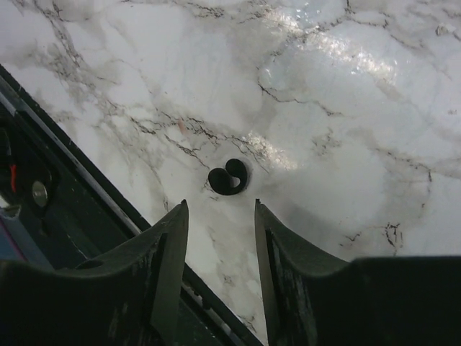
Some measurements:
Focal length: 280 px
Along the camera's viewing axis, the seated earbud @ (220,176) is 0.193 meters out.
Seen from the wrist camera, the seated earbud @ (220,176) is offset from the fingertips by 0.002 meters left.
